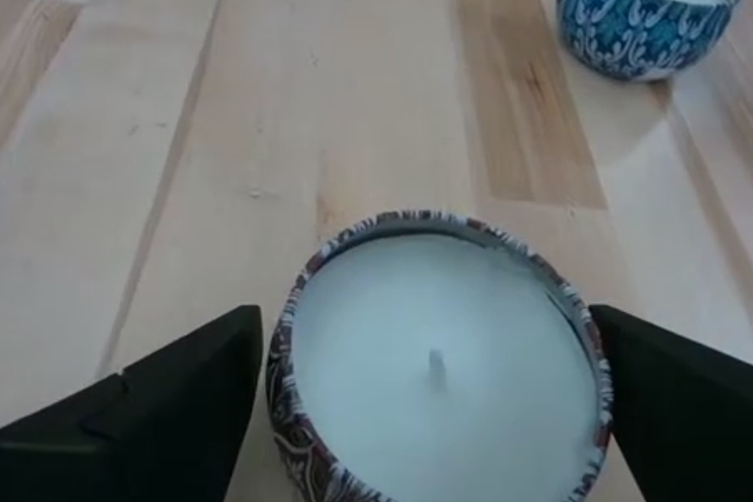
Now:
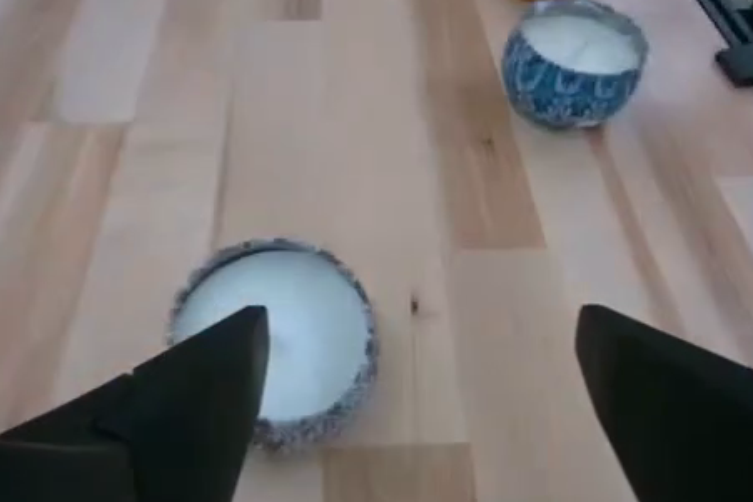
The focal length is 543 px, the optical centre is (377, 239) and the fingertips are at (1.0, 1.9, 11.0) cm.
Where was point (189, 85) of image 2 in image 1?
out of view
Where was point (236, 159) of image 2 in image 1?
[219, 59]
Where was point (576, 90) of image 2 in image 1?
[656, 22]
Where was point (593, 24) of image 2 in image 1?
out of view
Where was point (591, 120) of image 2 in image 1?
[663, 69]
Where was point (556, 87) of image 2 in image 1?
[631, 17]
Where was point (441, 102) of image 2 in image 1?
[477, 31]
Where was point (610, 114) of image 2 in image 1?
[685, 64]
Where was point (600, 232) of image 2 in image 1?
[672, 200]
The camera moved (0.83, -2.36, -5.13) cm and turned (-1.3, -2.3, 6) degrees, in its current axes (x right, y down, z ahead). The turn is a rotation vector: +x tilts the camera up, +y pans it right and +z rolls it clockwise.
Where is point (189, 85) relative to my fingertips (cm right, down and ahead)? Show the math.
Same point in image 1: out of view, so can't triangulate
Depth ≈ 25.3 cm
Right of the camera = (x - centre x) * depth / focal length = (189 - 377) * 25.3 / 543 = -8.8 cm
Down from the camera = (y - centre y) * depth / focal length = (85 - 239) * 25.3 / 543 = -7.2 cm
From the fingertips = (right, down, depth) - fingertips = (-8.8, -7.2, 25.3) - (1.0, 1.9, 11.0) = (-9.8, -9.1, 14.3) cm
Would the fingertips close on that exact spot? no
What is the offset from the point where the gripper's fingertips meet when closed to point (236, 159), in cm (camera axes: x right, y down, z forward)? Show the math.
Same point in image 1: (219, 59)
Lens distortion: small
Corrected for the turn = (219, 59) rotated by (1.3, 2.3, -6) degrees = (223, 64)
Disparity in y = 64 - 159 = -95 px
Pixels from centre = 64 - 239 = -175 px
Depth = (focal length * move down - pixels from centre * move ahead) / disparity = (543 * (-2.36) - (-175) * (-5.13)) / (-95) = (-1281.48 - 897.75) / (-95) = -2179.23 / (-95) = 22.9 cm
Right of the camera = (x - centre x) * depth / focal length = (236 - 377) * 22.9 / 543 = -5.9 cm
Down from the camera = (y - centre y) * depth / focal length = (159 - 239) * 22.9 / 543 = -3.4 cm
From the fingertips = (right, down, depth) - fingertips = (-5.9, -3.4, 22.9) - (1.0, 1.9, 11.0) = (-6.9, -5.3, 11.9) cm
Would the fingertips close on that exact spot? no
